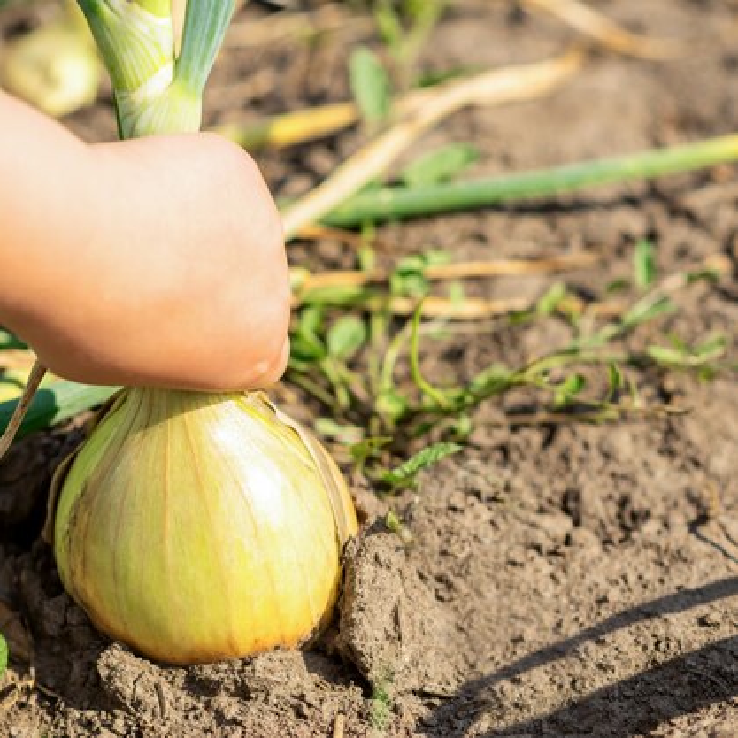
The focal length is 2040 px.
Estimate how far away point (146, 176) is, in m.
0.492
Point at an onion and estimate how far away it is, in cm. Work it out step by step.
Location: (200, 526)
Edges: (55, 487), (338, 565)
Span in the image = sqrt((338 - 55)**2 + (565 - 487)**2) = 294 px
Real span ~ 8.3 cm
Distance from the camera = focal length * real span / span in the image = 2040 * 8.3 / 294 = 57.6 cm
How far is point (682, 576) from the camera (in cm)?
63.5
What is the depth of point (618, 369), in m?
0.719
